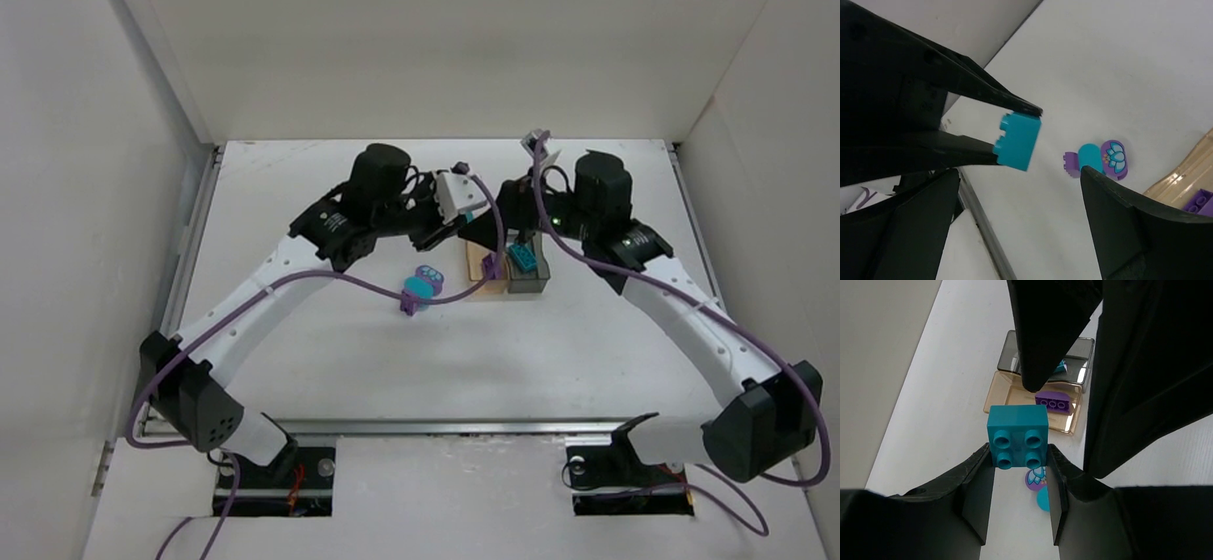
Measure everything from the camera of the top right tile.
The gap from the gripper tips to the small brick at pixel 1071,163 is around 250 millimeters.
